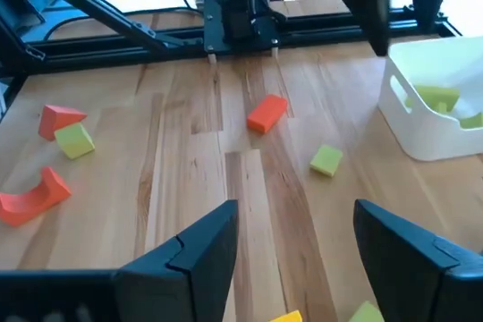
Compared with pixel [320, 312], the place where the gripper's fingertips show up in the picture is higher.
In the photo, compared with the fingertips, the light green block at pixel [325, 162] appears higher.
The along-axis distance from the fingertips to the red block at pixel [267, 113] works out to 12 inches.
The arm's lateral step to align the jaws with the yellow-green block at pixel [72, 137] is 10 inches left.
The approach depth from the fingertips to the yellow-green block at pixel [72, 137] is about 10 inches.
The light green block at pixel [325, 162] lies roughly 9 inches from the fingertips.
